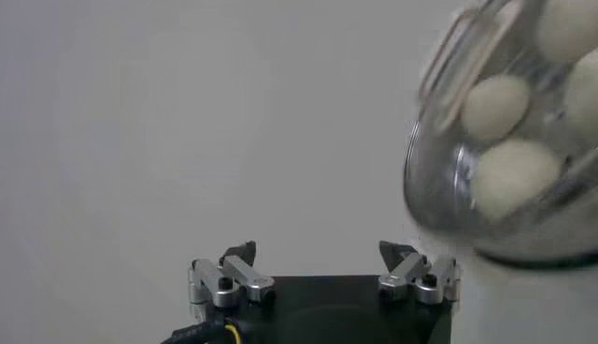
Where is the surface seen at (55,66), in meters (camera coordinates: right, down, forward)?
(-0.484, -0.219, 0.606)

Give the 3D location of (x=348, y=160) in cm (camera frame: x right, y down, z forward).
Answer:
(9.5, -3.3, 60.3)

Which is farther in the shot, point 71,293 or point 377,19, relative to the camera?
point 71,293

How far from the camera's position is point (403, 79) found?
0.569m

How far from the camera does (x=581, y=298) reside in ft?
1.127

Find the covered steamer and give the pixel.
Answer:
(505, 140)

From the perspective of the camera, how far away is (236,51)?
577 mm

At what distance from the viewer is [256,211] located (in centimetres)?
62.8

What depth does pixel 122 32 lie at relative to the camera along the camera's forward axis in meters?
0.588

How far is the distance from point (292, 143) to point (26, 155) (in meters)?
0.557

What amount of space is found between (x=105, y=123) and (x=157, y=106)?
11.8 cm

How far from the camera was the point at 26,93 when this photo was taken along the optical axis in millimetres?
618

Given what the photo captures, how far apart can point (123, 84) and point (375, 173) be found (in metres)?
0.526

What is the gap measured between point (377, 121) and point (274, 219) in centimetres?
28.0

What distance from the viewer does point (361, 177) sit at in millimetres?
609

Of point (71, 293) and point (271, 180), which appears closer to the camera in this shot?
point (271, 180)

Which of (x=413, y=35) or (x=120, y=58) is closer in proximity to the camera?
(x=413, y=35)

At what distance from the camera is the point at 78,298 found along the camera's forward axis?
67.6 centimetres
